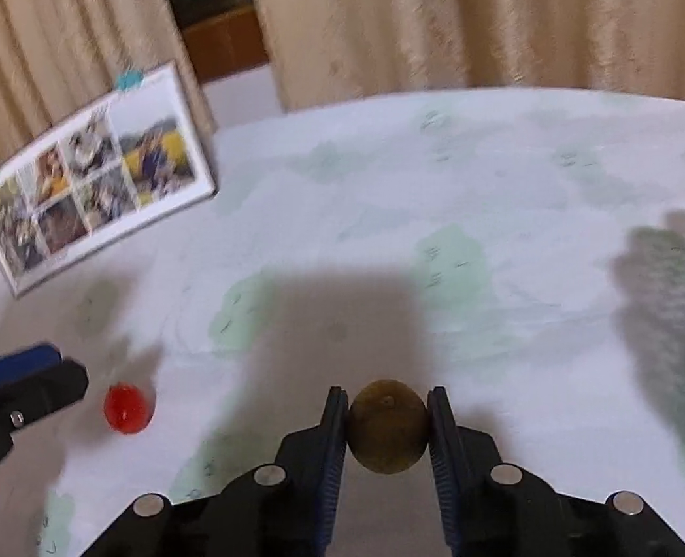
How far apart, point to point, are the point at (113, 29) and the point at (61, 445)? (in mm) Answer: My estimate is 632 mm.
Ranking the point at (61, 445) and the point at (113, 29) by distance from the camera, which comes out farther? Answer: The point at (113, 29) is the farther one.
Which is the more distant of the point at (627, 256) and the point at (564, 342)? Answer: The point at (627, 256) lies farther out.
